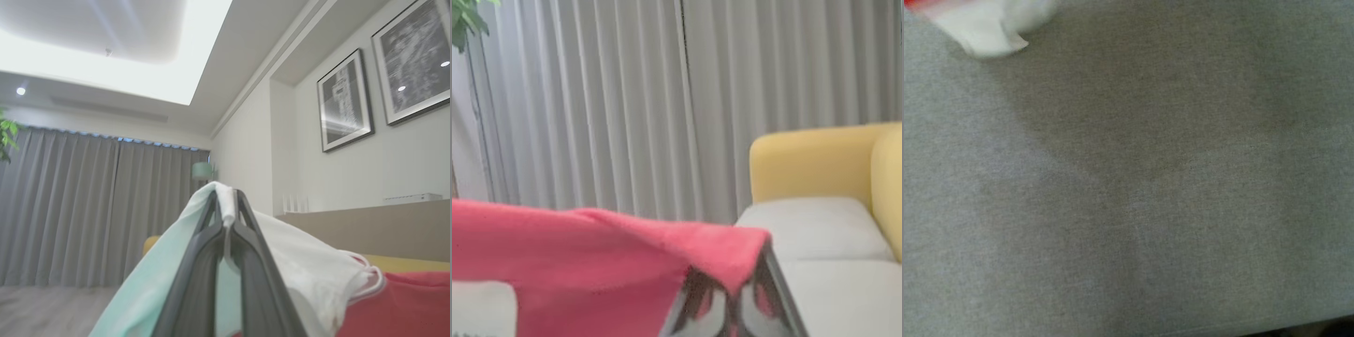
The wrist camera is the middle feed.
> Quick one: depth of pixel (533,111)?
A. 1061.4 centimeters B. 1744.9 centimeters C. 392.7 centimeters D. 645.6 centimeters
C.
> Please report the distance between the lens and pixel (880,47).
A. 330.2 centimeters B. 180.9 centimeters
A.
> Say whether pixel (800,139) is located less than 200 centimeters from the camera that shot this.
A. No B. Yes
A.
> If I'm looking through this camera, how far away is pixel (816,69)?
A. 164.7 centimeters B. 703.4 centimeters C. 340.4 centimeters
C.
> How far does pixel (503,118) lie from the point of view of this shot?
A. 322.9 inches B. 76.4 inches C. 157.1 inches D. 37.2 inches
C.
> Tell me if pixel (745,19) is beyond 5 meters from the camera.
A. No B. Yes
A.
